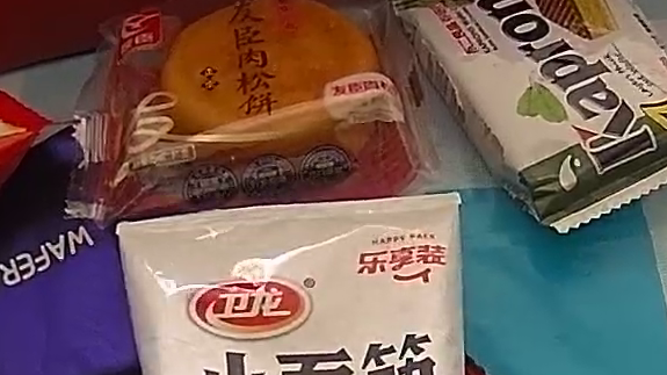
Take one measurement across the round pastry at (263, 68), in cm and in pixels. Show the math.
Actual size ~ 4.4 cm
Edge pixels: (165, 60), (344, 76)
Apparent size = sqrt((344 - 165)**2 + (76 - 60)**2) = 180 px
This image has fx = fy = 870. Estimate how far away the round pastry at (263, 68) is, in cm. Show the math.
Depth = focal length * actual size / apparent size = 870 * 4.4 / 180 = 21.3 cm
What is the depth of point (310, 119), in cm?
18.7
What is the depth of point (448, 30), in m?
0.210
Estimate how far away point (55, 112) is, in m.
0.226
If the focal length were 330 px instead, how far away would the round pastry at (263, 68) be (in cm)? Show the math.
Depth = focal length * actual size / apparent size = 330 * 4.4 / 180 = 8.1 cm
